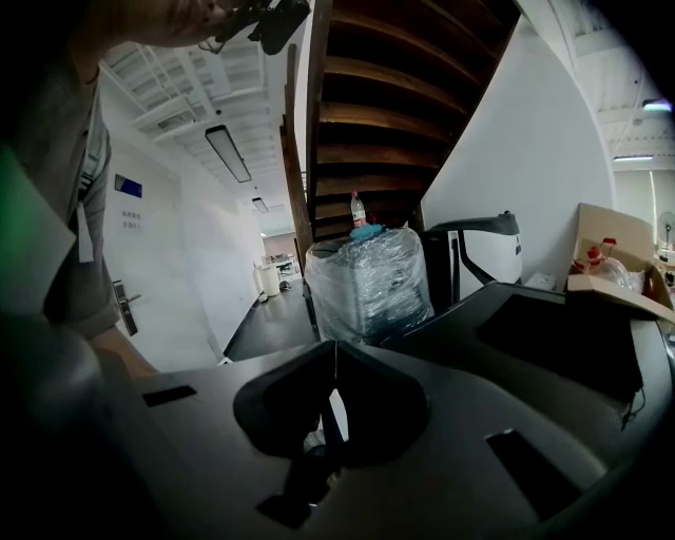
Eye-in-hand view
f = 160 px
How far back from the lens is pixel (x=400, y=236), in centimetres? 64 centimetres.
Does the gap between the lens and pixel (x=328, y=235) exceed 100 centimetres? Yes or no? yes
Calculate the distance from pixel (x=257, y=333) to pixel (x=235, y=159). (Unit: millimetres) Looks like 2239 millimetres.
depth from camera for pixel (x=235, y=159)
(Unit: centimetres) About 144 centimetres.
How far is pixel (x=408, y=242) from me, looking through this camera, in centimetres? About 66 centimetres.
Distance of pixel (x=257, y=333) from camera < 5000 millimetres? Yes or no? yes
